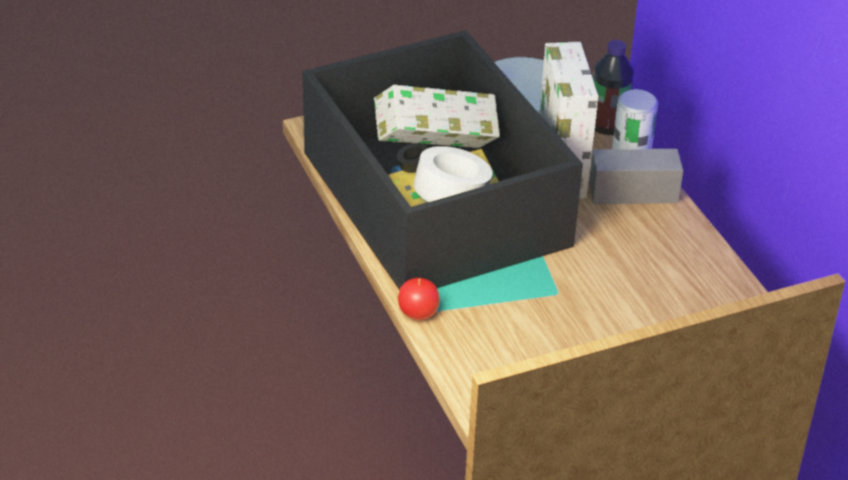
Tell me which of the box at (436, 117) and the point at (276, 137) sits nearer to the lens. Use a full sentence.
Between the box at (436, 117) and the point at (276, 137), the one closer to the camera is the box at (436, 117).
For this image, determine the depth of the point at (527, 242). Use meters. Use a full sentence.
The image puts the point at (527, 242) at a depth of 2.75 m.
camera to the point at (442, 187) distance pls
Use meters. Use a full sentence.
From the lens, the point at (442, 187) is about 2.71 m away.
